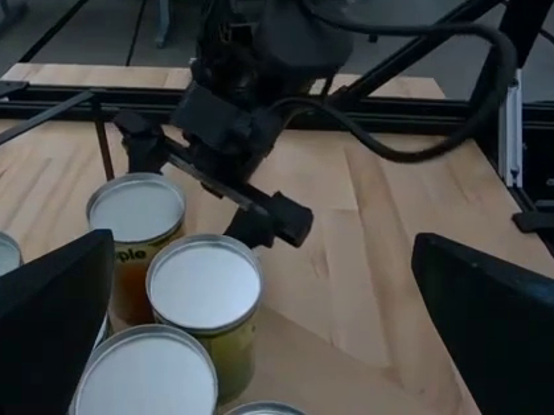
The distance separating the can tops at (204, 286) from the fingertips is 0.139m.
